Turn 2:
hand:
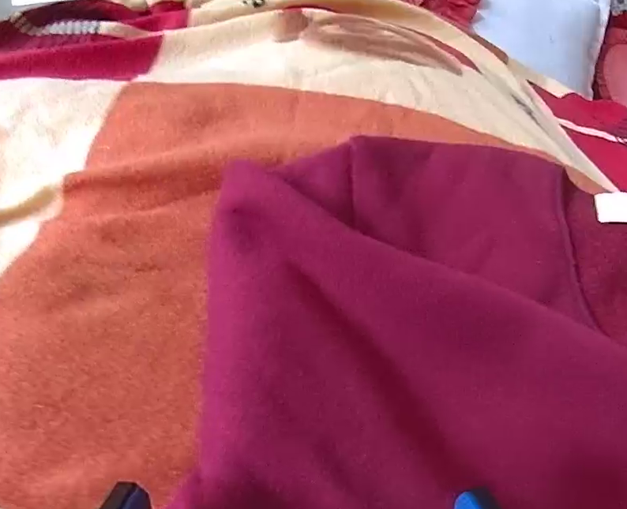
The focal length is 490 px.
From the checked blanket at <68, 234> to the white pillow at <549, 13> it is 764 millimetres.
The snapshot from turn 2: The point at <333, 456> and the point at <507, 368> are 86 millimetres apart.
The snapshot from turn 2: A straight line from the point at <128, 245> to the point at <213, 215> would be 39 millimetres long.
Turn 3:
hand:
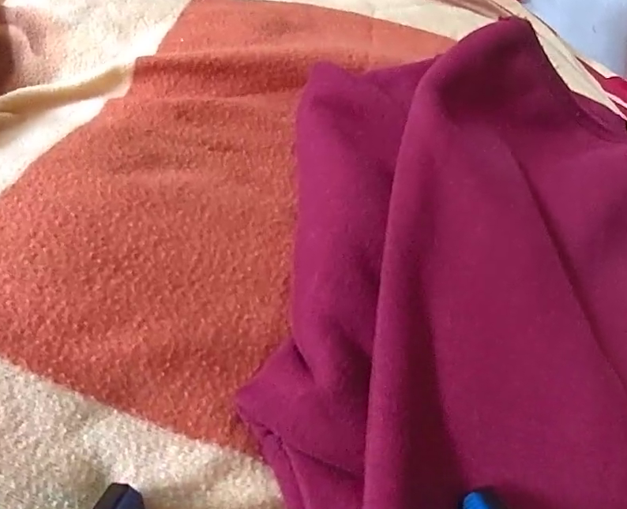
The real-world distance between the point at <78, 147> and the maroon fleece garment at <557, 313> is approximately 172 millimetres.
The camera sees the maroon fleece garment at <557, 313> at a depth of 133 millimetres.
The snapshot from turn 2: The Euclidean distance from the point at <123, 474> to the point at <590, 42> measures 892 millimetres.
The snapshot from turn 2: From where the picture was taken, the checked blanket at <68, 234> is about 191 millimetres away.
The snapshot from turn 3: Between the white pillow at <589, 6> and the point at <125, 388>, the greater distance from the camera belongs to the white pillow at <589, 6>.
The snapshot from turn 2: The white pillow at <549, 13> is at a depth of 643 millimetres.
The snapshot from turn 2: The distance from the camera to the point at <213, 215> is 192 millimetres.
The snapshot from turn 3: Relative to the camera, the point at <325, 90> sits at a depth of 181 millimetres.
